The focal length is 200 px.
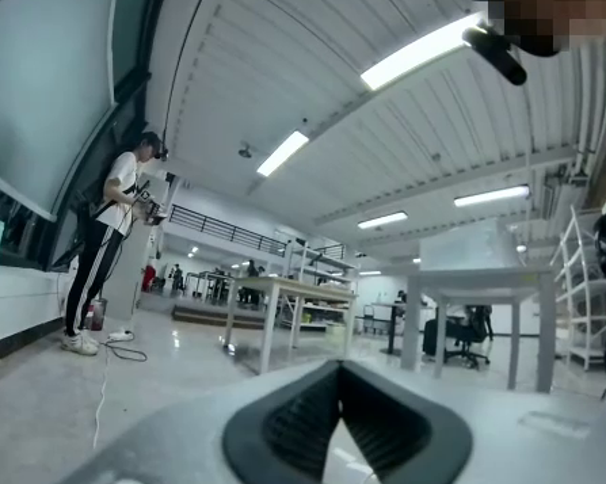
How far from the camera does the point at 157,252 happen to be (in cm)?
366.3

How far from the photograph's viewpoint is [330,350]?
2.399 m

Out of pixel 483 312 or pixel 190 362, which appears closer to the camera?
pixel 190 362

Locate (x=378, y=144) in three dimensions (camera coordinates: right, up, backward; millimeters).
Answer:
(985, 1338, -2534)

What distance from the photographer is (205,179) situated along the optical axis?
3.903 meters

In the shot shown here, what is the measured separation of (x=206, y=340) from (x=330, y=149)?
112.96 inches

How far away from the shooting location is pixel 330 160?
3.051 m

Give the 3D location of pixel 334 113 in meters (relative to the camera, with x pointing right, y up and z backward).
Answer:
(0.332, 1.543, -2.244)

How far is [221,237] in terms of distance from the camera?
4.892 metres

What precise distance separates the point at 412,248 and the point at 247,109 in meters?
4.432

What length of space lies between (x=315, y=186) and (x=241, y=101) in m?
1.923

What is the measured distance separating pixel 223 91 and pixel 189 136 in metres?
1.132

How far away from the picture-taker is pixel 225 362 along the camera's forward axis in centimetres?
140.8

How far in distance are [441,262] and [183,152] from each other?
4.055m

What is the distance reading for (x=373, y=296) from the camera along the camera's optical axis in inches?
172.33

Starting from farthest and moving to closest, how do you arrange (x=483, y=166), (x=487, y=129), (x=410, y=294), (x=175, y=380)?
(x=483, y=166)
(x=487, y=129)
(x=175, y=380)
(x=410, y=294)

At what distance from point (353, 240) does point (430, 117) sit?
3.375 metres

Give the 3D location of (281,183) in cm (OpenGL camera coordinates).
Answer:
(-41.7, 110.1, -385.8)

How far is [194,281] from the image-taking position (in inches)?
198.35

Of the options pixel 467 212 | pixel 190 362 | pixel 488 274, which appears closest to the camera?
pixel 488 274

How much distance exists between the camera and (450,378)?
4.158ft

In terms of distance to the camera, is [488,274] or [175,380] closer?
[488,274]

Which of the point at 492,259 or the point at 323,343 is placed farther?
the point at 323,343
